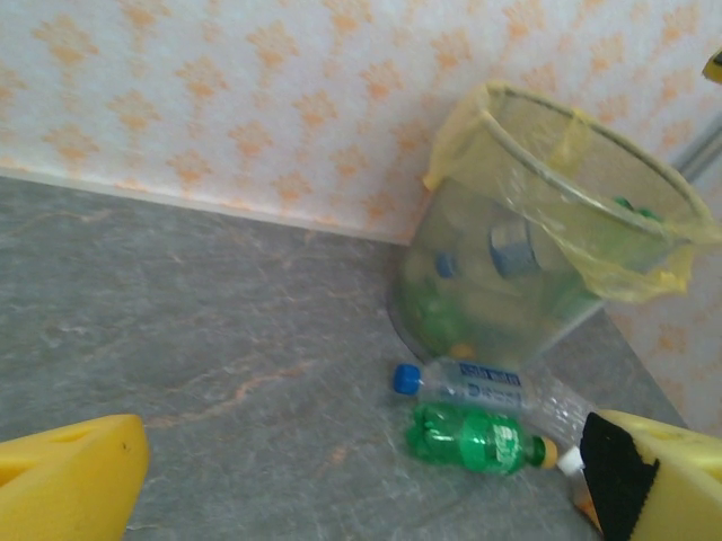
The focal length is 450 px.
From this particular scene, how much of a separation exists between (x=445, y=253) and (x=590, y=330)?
0.408m

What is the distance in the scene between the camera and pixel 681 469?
2.56 inches

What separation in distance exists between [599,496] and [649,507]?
1.6 cm

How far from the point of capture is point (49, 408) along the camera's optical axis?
14.39 inches

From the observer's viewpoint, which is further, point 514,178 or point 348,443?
point 348,443

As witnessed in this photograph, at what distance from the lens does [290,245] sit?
622 millimetres

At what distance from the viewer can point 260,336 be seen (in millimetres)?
493

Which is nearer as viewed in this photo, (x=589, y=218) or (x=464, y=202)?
(x=589, y=218)

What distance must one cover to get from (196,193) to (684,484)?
0.650 m

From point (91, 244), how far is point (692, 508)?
0.563m

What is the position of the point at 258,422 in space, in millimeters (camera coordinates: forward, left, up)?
(422, 92, -144)

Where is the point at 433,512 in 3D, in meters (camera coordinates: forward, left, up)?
(0.420, -0.075, -0.230)

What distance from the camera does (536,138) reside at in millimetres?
562

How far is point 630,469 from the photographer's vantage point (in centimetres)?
7.6

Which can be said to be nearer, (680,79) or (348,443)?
(348,443)

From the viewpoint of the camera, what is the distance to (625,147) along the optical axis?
535mm

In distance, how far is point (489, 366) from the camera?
506 millimetres
